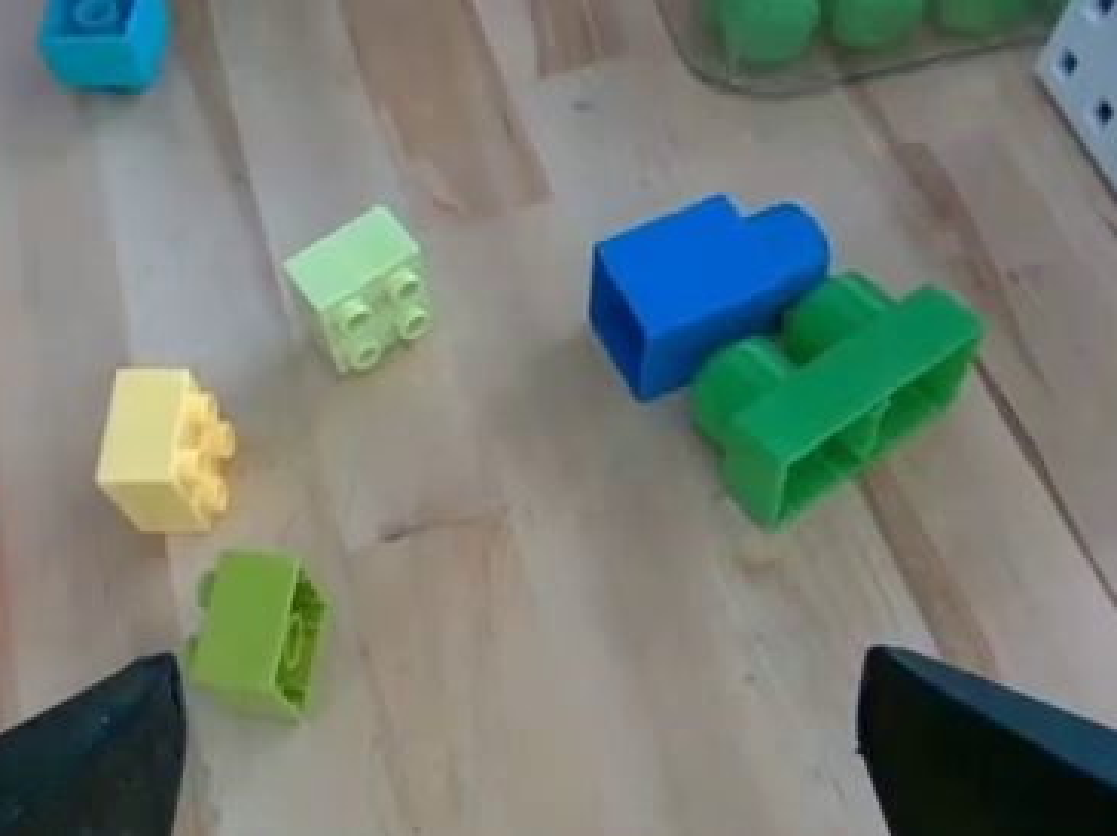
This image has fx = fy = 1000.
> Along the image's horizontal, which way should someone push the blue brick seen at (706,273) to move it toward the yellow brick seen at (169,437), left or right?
Left.
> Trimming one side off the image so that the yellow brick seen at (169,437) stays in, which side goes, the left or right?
Right.
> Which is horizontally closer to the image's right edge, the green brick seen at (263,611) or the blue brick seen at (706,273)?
The blue brick.
